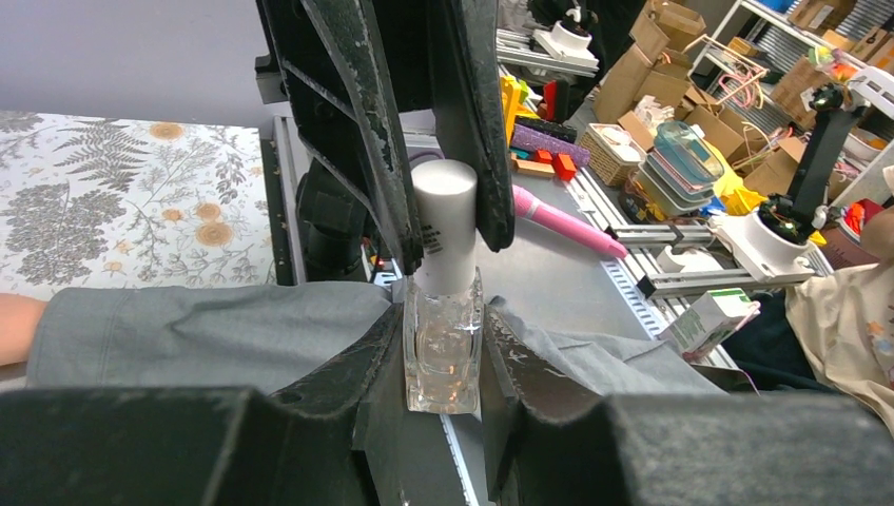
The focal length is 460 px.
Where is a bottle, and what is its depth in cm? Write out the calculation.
Position in the image: (445, 299)
Edge pixels: (407, 284), (481, 288)
Size in pixels = √((481 - 407)² + (288 - 284)²) = 74 px
Actual size ≈ 2.0 cm
Depth = focal length × actual size / size in pixels = 460 × 2.0 / 74 = 12.4 cm
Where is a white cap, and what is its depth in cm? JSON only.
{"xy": [445, 179], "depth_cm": 10.0}
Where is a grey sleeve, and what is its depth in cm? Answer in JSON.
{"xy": [252, 336], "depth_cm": 42.0}
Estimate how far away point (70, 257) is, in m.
0.464
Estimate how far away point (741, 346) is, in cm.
83.8
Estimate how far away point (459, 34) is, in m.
0.099
